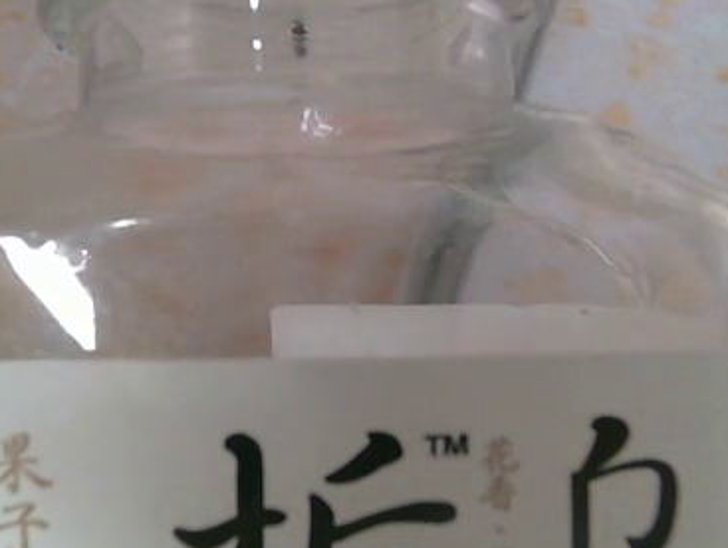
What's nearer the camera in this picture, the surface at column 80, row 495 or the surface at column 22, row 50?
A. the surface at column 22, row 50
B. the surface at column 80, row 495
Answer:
B.
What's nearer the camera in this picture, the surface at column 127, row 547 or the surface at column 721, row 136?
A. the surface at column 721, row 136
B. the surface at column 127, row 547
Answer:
B.
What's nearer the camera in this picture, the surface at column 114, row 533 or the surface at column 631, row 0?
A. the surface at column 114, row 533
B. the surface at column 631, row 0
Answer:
A.
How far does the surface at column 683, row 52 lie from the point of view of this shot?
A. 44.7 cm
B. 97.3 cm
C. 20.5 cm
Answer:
A.
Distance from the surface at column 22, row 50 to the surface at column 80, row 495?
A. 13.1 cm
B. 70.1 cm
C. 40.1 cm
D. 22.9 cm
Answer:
D.
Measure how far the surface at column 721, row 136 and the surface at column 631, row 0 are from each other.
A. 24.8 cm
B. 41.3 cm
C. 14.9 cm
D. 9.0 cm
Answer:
D.
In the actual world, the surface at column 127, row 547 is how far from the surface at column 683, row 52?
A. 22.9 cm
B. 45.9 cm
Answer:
B.
